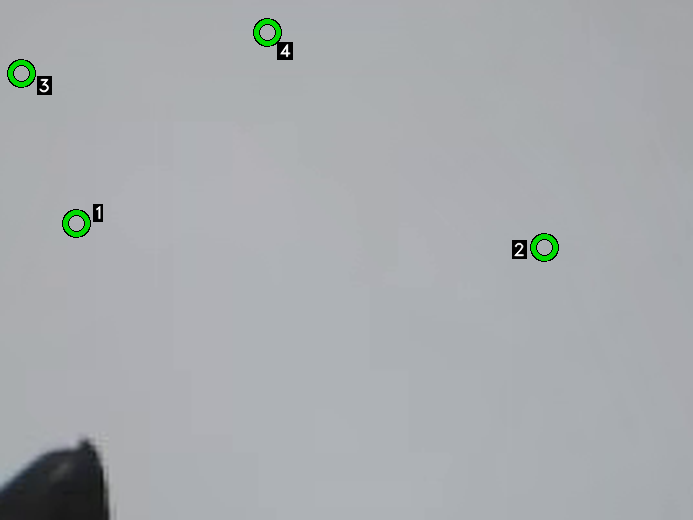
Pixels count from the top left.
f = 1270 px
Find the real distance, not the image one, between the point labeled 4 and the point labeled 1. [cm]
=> Approximately 11.8 centimeters
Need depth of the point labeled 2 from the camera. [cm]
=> Approximately 42.4 centimeters
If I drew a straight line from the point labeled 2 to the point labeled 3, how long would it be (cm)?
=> Approximately 22.9 centimeters
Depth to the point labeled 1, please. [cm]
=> Approximately 45.9 centimeters
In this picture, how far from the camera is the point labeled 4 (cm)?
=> Approximately 51.7 centimeters
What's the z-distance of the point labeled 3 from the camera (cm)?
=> Approximately 51.7 centimeters
